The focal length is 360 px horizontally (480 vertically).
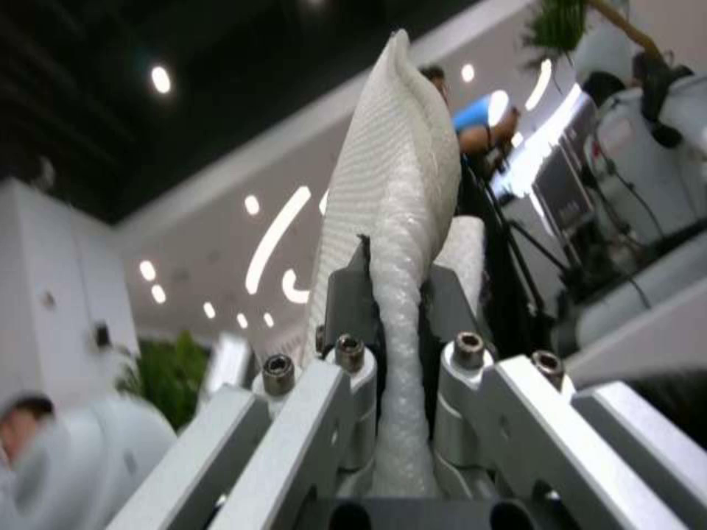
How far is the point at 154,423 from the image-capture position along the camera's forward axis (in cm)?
25.3

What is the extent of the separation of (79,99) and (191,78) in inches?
38.91

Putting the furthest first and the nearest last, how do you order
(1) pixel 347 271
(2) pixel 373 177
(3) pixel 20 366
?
(3) pixel 20 366 > (2) pixel 373 177 > (1) pixel 347 271

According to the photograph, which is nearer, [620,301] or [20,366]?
[620,301]

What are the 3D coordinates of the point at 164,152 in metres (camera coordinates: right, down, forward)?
(-2.089, -0.941, 3.937)

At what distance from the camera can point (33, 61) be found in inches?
113.76

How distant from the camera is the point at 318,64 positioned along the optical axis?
3.991m

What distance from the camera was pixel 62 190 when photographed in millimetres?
3355

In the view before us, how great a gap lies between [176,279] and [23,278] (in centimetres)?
186.3

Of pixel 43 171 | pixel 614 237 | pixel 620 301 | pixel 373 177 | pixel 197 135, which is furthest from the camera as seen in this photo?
pixel 197 135

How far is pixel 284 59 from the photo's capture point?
13.169 feet

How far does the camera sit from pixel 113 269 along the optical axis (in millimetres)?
3663

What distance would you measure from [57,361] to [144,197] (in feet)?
5.189

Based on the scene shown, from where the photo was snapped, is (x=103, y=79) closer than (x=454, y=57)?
Yes

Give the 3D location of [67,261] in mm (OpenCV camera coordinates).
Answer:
(-2537, -28, 3154)

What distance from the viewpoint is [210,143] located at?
3.918 metres

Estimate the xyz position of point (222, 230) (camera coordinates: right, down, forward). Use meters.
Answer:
(-1.613, -0.323, 4.397)

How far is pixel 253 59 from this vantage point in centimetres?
390.0

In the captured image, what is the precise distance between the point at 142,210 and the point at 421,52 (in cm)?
330.6

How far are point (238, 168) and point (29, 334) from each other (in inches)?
80.97

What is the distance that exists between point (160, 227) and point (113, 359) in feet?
3.666

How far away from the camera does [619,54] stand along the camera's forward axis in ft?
4.171

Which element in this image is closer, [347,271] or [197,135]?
[347,271]
